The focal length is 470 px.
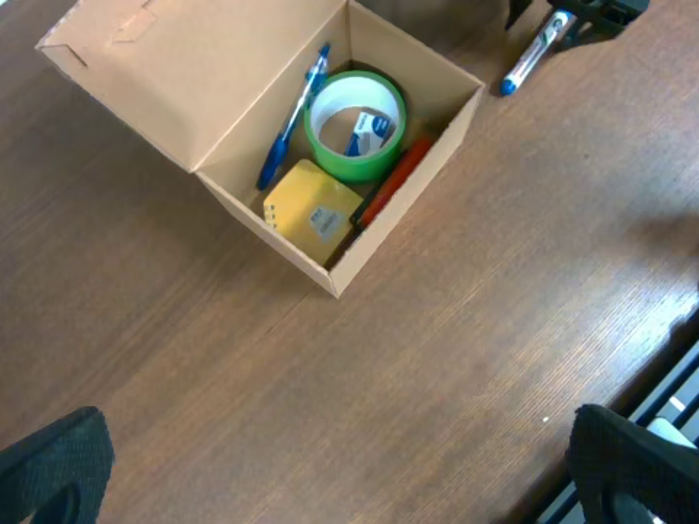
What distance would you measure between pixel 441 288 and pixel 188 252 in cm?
23.9

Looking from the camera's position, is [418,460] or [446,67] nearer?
[446,67]

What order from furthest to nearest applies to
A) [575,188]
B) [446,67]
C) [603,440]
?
[575,188]
[446,67]
[603,440]

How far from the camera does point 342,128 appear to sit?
459 millimetres

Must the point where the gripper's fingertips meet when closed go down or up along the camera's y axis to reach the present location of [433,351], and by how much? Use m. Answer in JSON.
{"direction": "down", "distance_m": 0.045}

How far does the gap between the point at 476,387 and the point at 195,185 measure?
323mm

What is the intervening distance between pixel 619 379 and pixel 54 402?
0.50 meters

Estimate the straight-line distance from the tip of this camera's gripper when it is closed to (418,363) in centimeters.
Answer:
33.0

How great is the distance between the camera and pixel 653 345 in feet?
1.34

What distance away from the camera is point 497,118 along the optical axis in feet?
1.51

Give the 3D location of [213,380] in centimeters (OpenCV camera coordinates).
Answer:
(-12.2, 10.6, 42.0)

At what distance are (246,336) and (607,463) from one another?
372mm

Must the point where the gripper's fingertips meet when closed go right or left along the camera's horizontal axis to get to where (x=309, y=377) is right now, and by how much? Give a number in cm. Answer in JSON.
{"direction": "left", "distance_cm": 3.4}

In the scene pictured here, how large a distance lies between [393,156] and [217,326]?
22.1 centimetres

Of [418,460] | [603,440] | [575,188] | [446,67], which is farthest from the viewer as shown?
[575,188]

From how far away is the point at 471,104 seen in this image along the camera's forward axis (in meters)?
0.37

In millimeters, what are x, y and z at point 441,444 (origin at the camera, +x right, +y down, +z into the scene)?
(78, 155, 399)

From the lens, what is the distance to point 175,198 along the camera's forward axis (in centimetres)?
46.0

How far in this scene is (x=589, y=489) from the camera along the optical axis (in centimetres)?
9.0

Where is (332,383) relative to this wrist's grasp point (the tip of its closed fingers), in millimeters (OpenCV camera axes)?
(-13, 73, 319)

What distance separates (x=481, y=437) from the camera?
0.40 meters

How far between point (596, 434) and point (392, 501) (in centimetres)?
34.7

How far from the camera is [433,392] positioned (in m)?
0.41

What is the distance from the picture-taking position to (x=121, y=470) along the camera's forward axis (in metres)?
0.41

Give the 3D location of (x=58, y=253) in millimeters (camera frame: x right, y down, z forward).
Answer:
(-283, -8, 454)

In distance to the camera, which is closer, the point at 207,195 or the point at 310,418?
the point at 310,418
